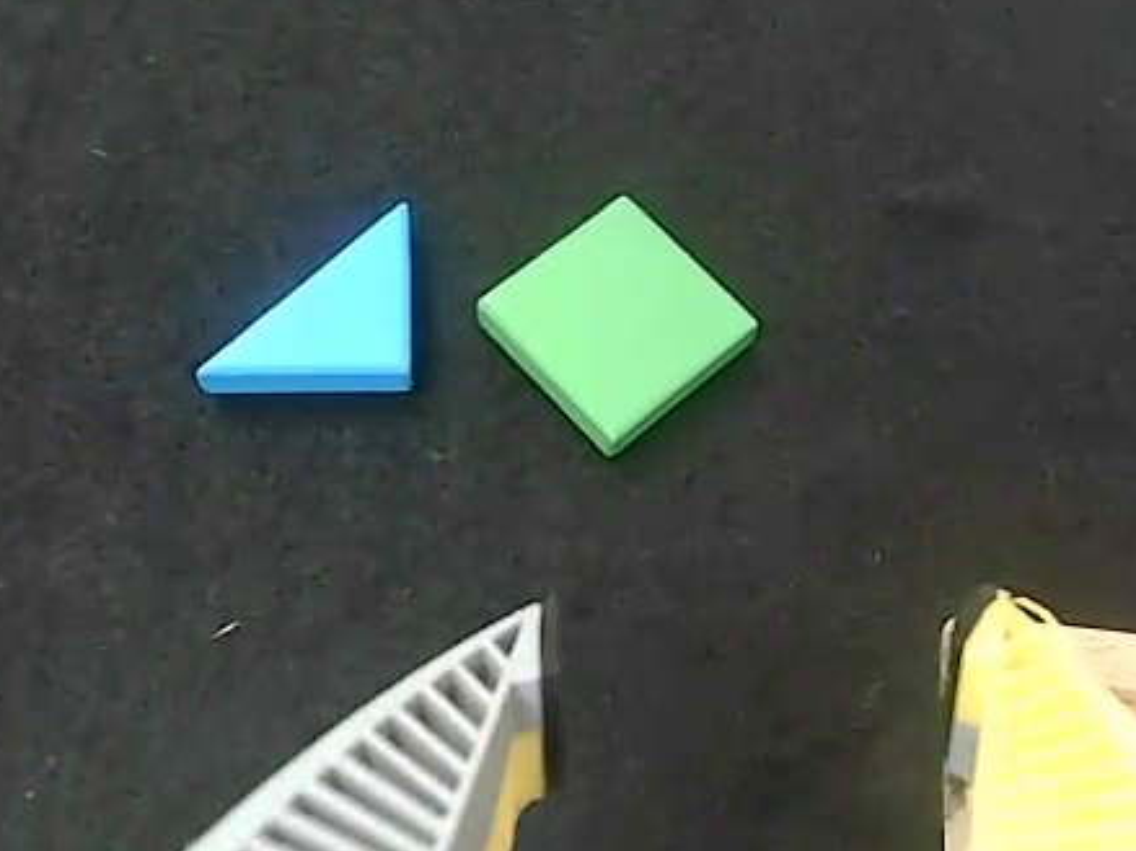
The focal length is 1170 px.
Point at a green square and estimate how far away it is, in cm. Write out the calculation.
Pixel: (617, 324)
Edges: (549, 247), (686, 395)
Size in pixels = √((686 - 549)² + (395 - 247)²) = 202 px
Real size ≈ 3.5 cm
Distance = focal length × real size / size in pixels = 1170 × 3.5 / 202 = 20.3 cm
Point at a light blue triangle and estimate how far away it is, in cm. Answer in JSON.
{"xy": [324, 329], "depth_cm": 19.4}
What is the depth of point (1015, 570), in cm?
19.9
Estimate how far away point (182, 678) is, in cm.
17.9
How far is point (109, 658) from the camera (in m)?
0.18
